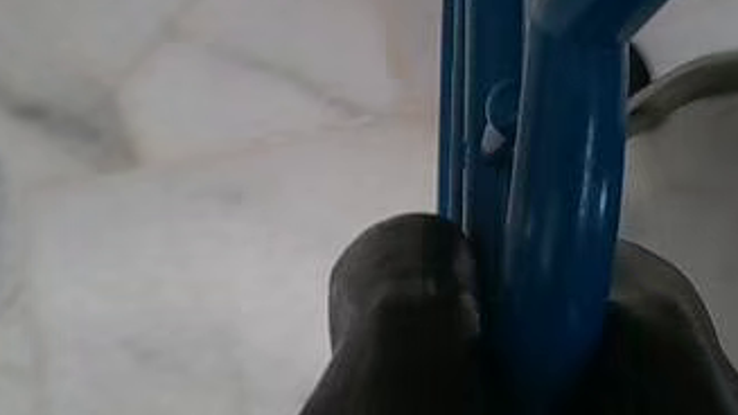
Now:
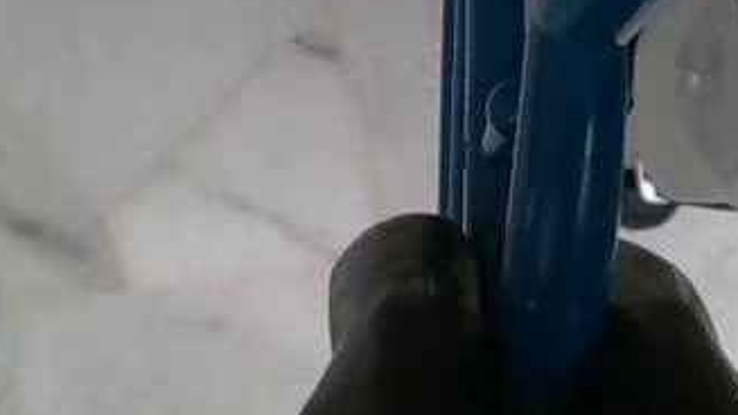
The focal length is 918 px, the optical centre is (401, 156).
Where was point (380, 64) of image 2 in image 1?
out of view
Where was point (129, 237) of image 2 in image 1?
[138, 111]
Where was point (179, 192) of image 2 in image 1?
[187, 57]
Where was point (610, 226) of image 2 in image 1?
on the gripper
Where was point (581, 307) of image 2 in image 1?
on the gripper
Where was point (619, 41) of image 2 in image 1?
on the gripper
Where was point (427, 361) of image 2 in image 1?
on the gripper
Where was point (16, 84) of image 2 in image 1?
out of view
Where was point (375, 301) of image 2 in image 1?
on the gripper
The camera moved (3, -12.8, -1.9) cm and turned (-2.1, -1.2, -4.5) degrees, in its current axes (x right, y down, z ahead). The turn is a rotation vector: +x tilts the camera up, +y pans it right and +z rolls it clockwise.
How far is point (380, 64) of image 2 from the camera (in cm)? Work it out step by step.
In image 1: out of view, so can't triangulate
Estimated depth: about 61.6 cm
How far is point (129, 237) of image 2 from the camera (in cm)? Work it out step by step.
In image 1: (138, 111)
Lens distortion: small
With the camera's turn undone = (138, 111) rotated by (2.1, 1.2, 4.5) degrees = (164, 58)
Shift in y = 58 - 237 = -179 px
Pixels from centre = 58 - 156 = -98 px
Depth = (focal length * move down - pixels from centre * move ahead) / shift = (918 * (-12.8) - (-98) * (-1.9)) / (-179) = (-11750.4 - 186.2) / (-179) = -11936.6 / (-179) = 66.7 cm
